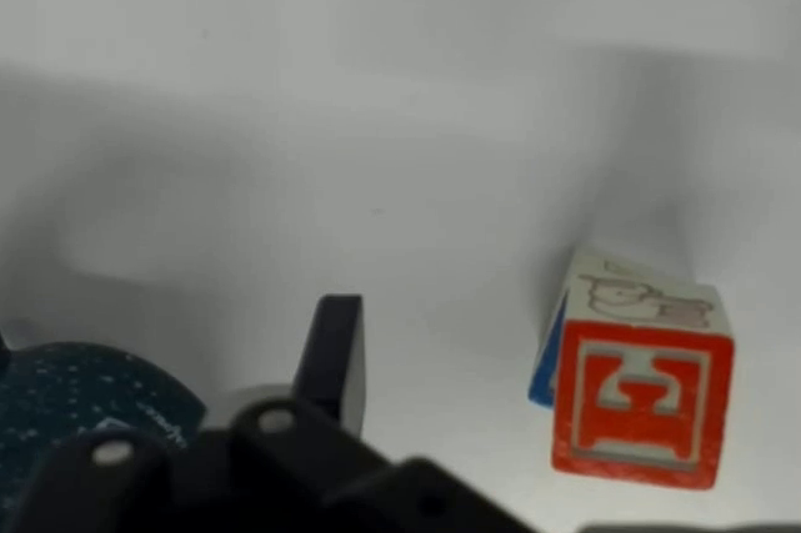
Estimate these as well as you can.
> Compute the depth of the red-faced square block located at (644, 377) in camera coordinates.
6 inches, roughly.
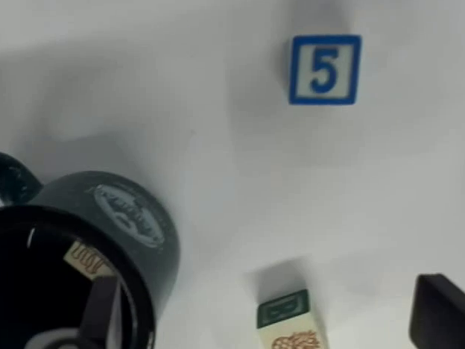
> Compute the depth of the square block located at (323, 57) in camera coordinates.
9 inches, roughly.
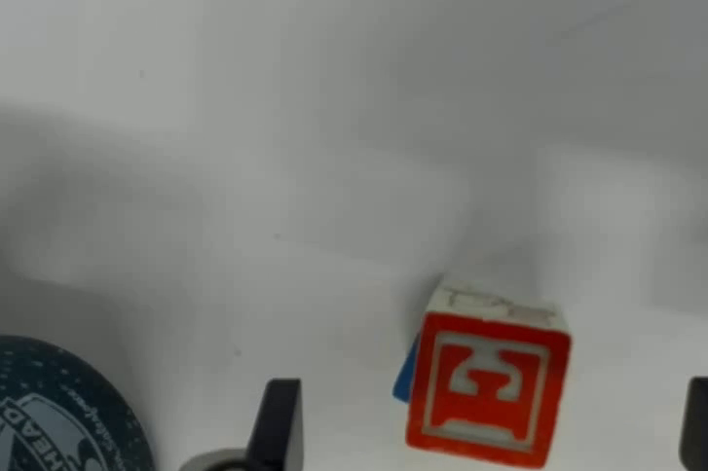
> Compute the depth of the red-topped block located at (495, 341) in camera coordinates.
6 inches, roughly.
